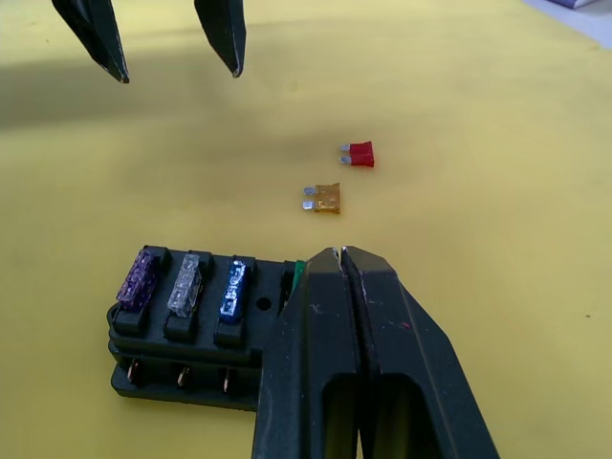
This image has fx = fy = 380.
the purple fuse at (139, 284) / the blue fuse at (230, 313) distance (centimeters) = 3.1
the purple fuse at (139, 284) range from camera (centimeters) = 11.5
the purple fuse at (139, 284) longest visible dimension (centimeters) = 1.9
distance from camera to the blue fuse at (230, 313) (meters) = 0.109
